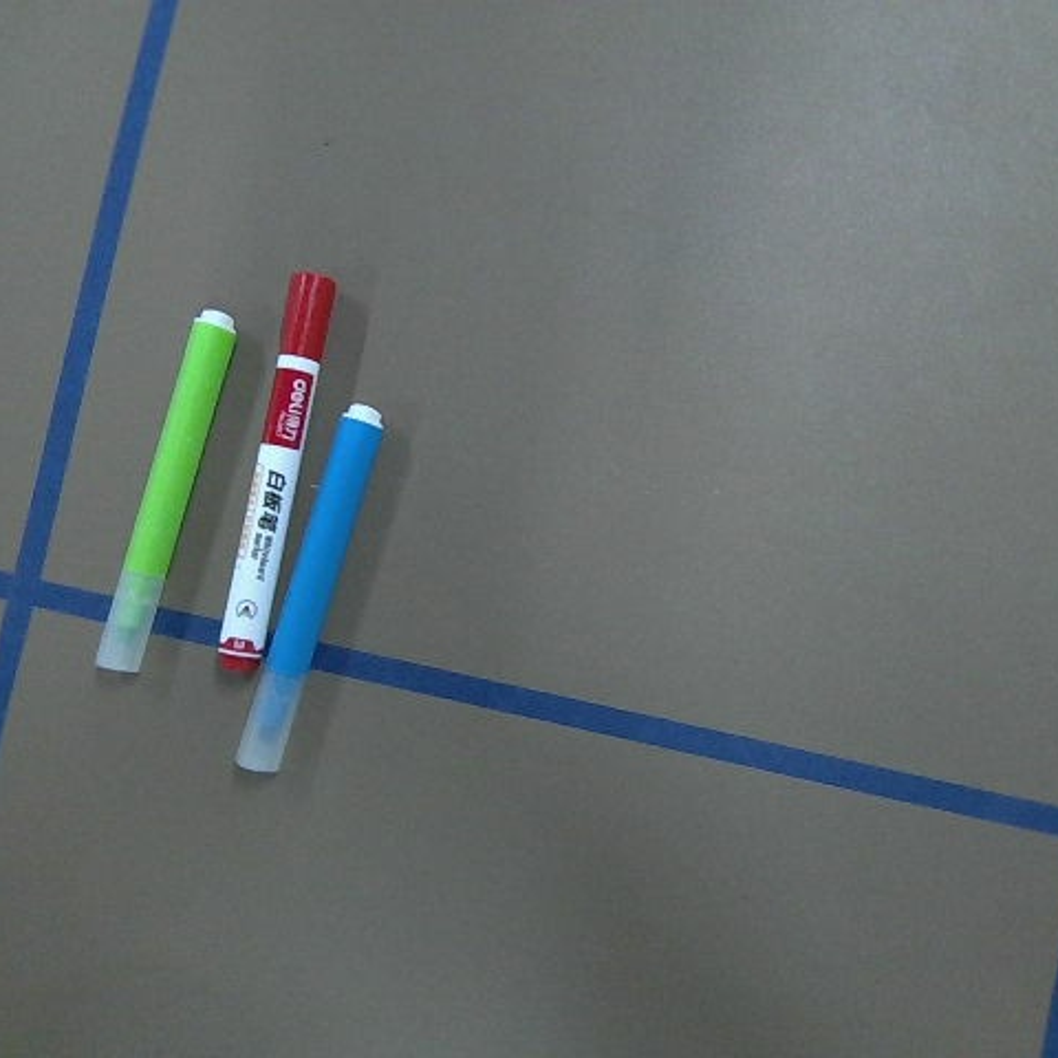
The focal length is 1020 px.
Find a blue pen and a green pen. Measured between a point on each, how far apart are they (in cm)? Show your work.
Blue pen: pixel (360, 430), depth ≈ 36.1 cm
Green pen: pixel (212, 331), depth ≈ 36.7 cm
Gap in the image plane ≈ 6.6 cm
Depth gap = 36.7 - 36.1 = 0.6 cm
Straight-line distance = √(gap in the image plane² + depth gap²) = √(6.6² + 0.6²) = 6.6 cm
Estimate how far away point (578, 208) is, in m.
0.376
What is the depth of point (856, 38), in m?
0.377
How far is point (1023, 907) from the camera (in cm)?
35.3
